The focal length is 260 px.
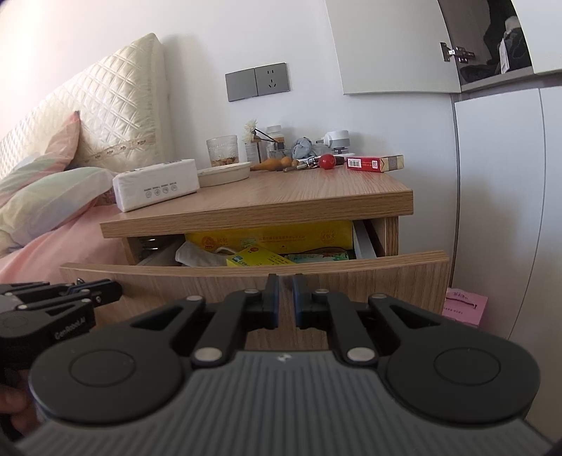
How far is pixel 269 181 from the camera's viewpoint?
40.7 centimetres

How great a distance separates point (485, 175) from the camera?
48.6 centimetres

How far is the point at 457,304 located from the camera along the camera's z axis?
1.647ft

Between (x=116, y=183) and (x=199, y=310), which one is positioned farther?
(x=116, y=183)

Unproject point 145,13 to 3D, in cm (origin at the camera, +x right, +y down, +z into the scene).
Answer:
(-47.3, -69.5, 58.4)

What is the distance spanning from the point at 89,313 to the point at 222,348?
0.382 feet

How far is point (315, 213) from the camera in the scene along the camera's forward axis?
0.819 feet

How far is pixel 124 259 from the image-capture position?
1.393 ft

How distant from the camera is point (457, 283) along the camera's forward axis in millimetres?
675

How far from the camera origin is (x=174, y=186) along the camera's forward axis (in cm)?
38.2

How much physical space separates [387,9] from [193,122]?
0.648 m

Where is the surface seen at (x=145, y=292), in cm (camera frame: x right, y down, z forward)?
(-9.5, 5.1, 15.4)

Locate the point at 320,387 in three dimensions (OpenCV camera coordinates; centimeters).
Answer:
(0.7, 3.5, 4.5)

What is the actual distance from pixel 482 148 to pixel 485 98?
0.125 m

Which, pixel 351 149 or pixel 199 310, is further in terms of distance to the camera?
pixel 351 149

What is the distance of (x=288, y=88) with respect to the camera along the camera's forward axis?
634 millimetres

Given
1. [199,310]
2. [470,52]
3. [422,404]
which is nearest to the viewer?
[422,404]

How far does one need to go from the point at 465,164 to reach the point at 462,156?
25mm

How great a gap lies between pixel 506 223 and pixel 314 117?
545mm

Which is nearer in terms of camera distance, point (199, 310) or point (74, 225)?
point (199, 310)

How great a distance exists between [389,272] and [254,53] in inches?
27.35

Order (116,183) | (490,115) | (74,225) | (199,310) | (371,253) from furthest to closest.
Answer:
(490,115) > (74,225) > (116,183) > (371,253) > (199,310)

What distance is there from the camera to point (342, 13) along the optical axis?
1.737ft
